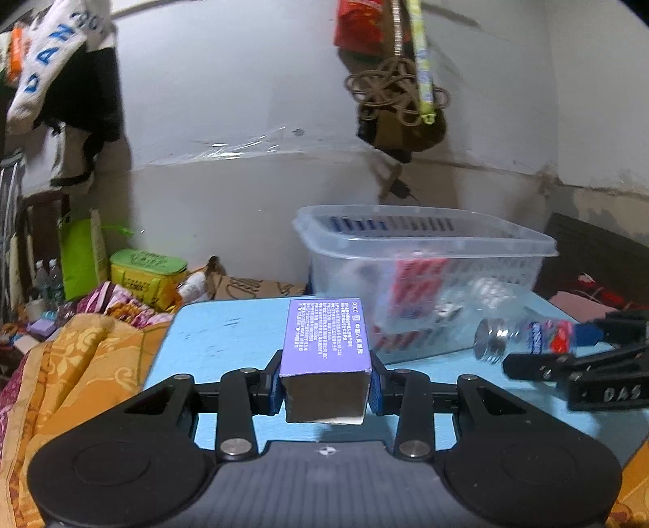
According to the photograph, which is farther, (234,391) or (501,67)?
(501,67)

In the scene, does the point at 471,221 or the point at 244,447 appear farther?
the point at 471,221

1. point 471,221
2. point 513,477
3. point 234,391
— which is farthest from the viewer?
point 471,221

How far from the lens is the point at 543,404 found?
21.2 cm

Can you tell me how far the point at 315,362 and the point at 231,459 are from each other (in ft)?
0.212

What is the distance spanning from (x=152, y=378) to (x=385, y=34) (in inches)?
39.30

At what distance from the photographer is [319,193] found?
1007 millimetres

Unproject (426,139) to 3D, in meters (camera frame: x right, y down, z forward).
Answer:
(0.300, -0.435, 0.772)

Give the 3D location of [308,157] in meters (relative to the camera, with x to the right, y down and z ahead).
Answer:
(-0.053, -0.440, 0.958)

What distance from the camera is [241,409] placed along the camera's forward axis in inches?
3.08

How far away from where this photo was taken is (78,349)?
1.873 feet

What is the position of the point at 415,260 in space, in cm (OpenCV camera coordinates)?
(7.3, -2.2, 23.2)

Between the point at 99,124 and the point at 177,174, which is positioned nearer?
the point at 99,124

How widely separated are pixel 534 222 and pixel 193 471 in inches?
59.37

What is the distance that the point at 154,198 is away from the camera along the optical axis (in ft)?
3.052

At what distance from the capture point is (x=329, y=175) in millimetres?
988

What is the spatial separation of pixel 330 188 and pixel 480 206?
623 millimetres

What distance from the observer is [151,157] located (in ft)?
2.873

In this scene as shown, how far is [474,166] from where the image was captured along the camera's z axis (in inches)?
40.27

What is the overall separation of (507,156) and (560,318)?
969 mm

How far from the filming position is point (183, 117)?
843 mm

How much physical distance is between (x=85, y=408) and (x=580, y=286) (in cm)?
149.5

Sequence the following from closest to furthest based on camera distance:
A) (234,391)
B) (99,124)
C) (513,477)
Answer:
(513,477), (234,391), (99,124)
